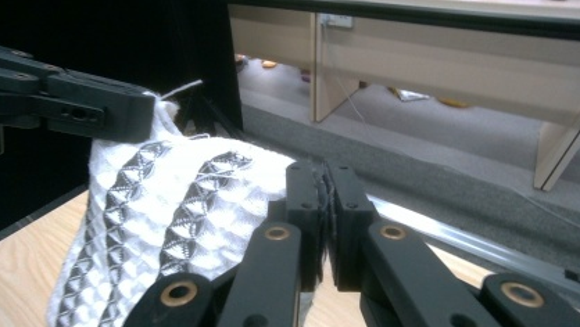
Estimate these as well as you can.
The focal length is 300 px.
| the cloth near (168, 211) vs the spot at pixel (362, 227) nearer camera | spot at pixel (362, 227) |
| the spot at pixel (283, 245) camera depth (centimetres) | 6.4 |
| the spot at pixel (311, 132) to the cloth near (168, 211) dist (centimetres) | 169.7 |
| the spot at pixel (360, 258) depth estimate (centimetres) | 7.6 |
